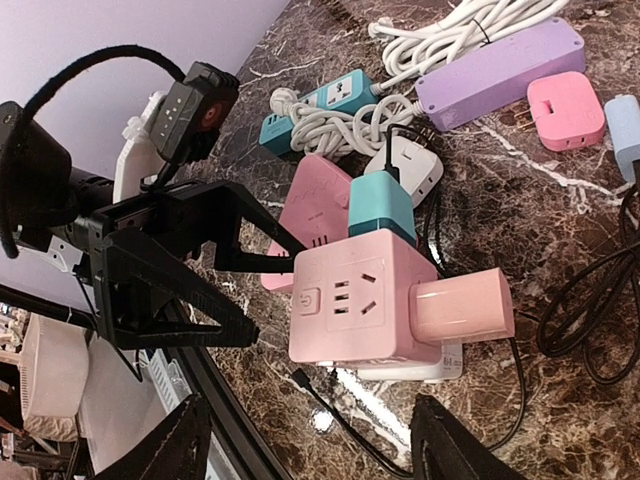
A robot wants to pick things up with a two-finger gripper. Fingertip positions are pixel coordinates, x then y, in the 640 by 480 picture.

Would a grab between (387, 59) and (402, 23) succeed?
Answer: Yes

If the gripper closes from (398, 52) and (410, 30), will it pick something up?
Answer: Yes

